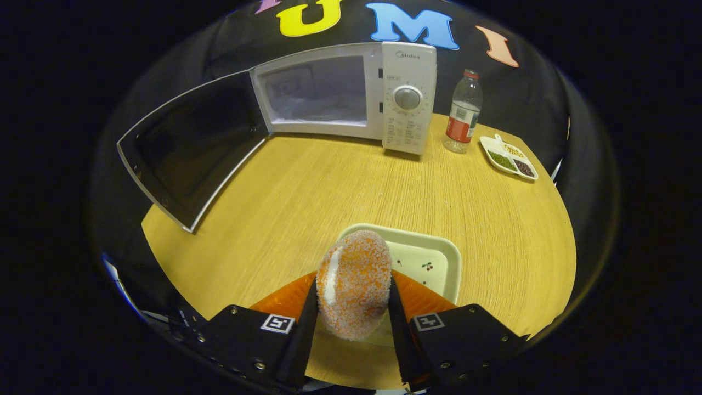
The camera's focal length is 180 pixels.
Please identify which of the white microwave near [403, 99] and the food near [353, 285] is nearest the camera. Looks like the food.
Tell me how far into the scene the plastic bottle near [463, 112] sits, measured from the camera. Depth: 23.8 centimeters.
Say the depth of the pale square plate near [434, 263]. 17.5 centimeters, roughly.
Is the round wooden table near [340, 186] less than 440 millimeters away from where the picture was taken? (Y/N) Y
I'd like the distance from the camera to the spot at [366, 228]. About 20.1 centimeters.
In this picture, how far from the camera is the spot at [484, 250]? Estimated at 17.5 centimeters.
